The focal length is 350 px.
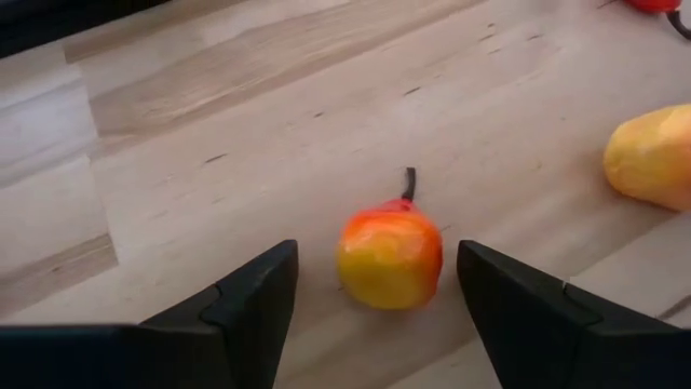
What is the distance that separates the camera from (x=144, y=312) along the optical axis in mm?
108

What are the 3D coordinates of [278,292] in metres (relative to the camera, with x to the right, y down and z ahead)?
(-0.017, 0.023, 0.086)

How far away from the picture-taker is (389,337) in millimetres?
105

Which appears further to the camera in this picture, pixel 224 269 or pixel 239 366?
pixel 224 269

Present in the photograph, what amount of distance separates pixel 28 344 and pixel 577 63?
7.03 inches

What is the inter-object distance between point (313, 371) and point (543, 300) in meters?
0.067

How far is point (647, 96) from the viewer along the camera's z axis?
135 millimetres

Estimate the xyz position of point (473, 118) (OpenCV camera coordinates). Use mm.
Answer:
(47, -30, 132)

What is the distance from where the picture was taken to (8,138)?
130 millimetres

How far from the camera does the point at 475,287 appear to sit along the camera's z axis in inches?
3.71

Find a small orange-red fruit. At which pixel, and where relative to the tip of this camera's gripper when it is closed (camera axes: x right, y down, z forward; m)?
(390, 257), offset (0.000, -0.004, -0.021)

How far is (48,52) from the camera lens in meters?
0.145

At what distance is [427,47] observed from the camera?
14.5cm

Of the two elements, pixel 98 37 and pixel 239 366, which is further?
pixel 98 37

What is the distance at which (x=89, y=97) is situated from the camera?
0.137 meters

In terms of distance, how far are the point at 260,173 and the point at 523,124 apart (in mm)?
99

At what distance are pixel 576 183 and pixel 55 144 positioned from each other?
19.1cm

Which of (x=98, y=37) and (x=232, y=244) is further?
(x=98, y=37)
